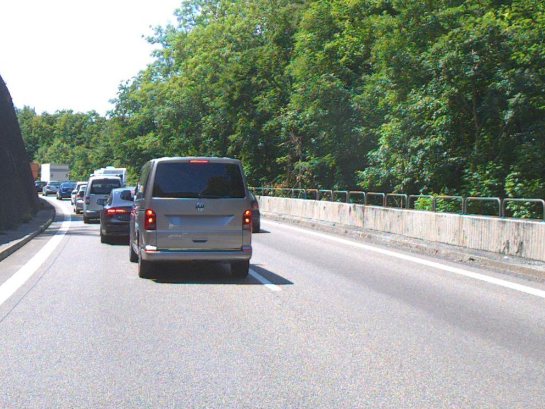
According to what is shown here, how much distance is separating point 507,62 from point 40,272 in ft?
70.0

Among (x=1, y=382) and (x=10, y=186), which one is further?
(x=10, y=186)

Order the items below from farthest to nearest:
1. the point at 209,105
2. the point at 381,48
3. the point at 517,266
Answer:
1. the point at 209,105
2. the point at 381,48
3. the point at 517,266

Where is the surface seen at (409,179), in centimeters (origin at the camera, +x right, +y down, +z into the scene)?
(591, -104, 3928)

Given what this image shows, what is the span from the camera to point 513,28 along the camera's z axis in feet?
106

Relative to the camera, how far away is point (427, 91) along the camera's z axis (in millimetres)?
39101

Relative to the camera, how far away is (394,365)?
8.02 m

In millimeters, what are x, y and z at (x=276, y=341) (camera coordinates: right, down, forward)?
(30, 1286, 8865)

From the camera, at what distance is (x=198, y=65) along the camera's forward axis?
238 feet

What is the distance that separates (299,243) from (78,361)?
1624 centimetres

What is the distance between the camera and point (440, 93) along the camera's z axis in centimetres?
3598

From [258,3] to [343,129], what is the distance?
2020cm

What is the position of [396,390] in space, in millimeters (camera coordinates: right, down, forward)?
(963, 1381, 7086)

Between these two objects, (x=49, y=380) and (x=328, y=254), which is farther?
(x=328, y=254)

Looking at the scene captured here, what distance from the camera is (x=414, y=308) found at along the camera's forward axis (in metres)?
11.7

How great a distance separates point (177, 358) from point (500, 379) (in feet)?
8.93

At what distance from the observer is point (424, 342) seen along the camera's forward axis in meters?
9.20

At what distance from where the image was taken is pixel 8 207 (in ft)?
92.0

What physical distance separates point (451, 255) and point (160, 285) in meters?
7.87

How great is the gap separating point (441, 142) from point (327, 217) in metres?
6.58

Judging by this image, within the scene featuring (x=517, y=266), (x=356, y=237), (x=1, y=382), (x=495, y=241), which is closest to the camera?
(x=1, y=382)

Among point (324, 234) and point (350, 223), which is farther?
point (350, 223)

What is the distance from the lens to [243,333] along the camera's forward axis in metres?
9.38
